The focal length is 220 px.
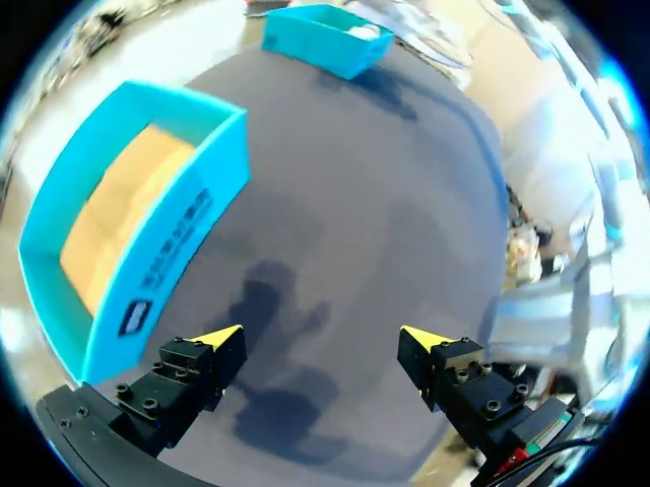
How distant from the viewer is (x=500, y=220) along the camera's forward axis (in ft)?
1.616

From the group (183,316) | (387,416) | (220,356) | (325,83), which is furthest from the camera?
(325,83)

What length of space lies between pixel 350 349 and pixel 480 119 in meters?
1.100

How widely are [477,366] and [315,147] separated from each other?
1.274 ft

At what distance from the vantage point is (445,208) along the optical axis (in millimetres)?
418

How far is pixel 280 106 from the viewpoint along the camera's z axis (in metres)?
0.367

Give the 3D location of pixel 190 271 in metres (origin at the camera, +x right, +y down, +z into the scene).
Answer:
(-0.189, 0.032, 0.263)

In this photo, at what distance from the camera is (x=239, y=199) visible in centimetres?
30.4

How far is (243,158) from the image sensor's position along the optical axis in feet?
0.838

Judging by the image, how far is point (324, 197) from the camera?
1.125 feet

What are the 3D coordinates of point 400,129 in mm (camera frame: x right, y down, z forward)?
(189, -291, 442)

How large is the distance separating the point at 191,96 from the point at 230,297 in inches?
10.71

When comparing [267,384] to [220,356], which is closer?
[220,356]

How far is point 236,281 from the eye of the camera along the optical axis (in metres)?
0.279

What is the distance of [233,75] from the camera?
36.0 centimetres

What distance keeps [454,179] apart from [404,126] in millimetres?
185

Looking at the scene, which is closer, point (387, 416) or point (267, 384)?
point (267, 384)

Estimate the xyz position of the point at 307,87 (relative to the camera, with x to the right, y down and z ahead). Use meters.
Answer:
(-0.038, -0.378, 0.400)

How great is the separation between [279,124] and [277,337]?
0.370 meters

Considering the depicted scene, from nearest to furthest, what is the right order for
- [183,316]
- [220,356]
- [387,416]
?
[220,356]
[183,316]
[387,416]

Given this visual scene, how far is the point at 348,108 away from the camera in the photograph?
1.357 feet

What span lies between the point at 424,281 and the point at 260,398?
33.7 cm
